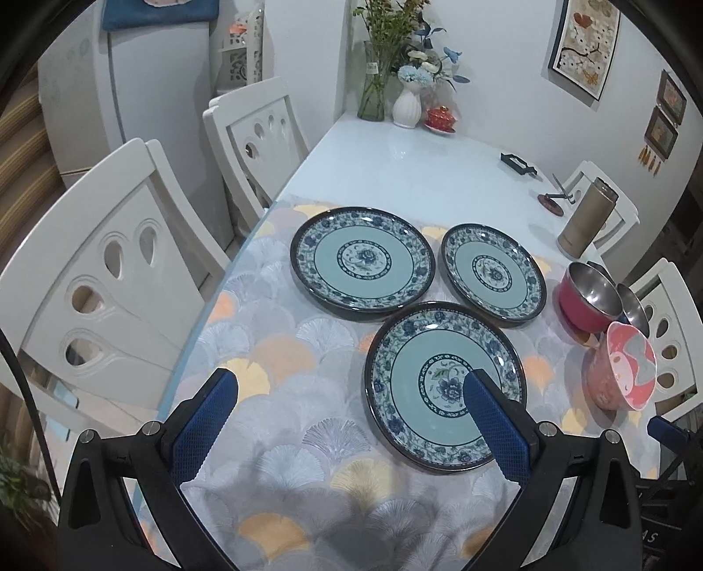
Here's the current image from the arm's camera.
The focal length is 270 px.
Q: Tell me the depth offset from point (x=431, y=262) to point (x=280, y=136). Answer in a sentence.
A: It's 26.1 cm deeper.
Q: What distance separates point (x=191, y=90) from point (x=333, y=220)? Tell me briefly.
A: approx 89.0 cm
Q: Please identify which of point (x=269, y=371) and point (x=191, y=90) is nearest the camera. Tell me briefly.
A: Going with point (x=269, y=371).
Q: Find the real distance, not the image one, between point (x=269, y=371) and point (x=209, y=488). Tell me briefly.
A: Around 12.6 cm.
